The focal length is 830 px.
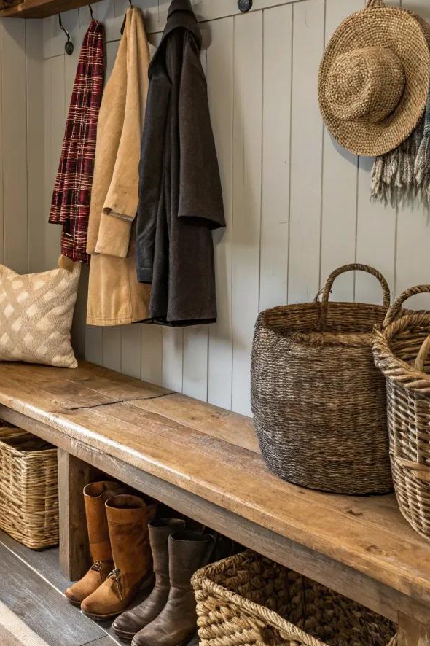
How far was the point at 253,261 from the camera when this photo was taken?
2416 mm

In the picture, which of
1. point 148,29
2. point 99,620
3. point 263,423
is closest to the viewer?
point 263,423

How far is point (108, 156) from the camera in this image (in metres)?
2.69

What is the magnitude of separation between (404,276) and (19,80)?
78.8 inches

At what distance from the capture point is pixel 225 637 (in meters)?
1.77

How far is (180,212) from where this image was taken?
2334mm

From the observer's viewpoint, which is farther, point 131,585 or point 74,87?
point 74,87

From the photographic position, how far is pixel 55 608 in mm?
2226

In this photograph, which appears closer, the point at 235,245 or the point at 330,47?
the point at 330,47

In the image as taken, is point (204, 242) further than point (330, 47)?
Yes

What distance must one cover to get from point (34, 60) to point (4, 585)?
2.09m

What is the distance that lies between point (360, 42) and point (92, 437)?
3.94ft

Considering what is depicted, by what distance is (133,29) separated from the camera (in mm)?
2662

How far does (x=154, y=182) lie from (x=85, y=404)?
2.30 ft

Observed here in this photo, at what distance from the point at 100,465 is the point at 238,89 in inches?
45.1

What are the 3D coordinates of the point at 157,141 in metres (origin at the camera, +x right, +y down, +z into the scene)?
(-0.17, -0.54, 2.43)

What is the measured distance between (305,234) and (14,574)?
4.23 feet

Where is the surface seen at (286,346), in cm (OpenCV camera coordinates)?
(15, 5, 171)

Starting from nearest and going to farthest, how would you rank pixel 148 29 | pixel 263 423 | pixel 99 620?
1. pixel 263 423
2. pixel 99 620
3. pixel 148 29

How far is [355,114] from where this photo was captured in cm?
192

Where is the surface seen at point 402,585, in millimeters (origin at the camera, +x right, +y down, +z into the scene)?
(310, 435, 1383)

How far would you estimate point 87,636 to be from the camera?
6.86 feet

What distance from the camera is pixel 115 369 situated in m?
3.10
